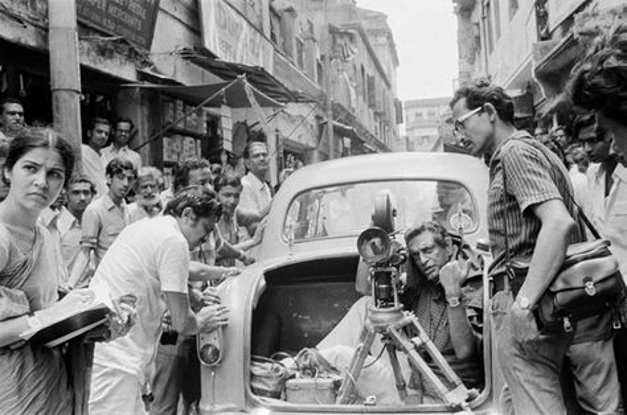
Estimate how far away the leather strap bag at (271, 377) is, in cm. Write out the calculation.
Opposite edges: (271, 358), (271, 398)
Actual span ≈ 21.2 cm
Span in pixels = 398 − 358 = 40 px
Focal length ≈ 680 px
Distance = focal length × actual span / span in pixels = 680 × 21.2 / 40 = 360.4 cm
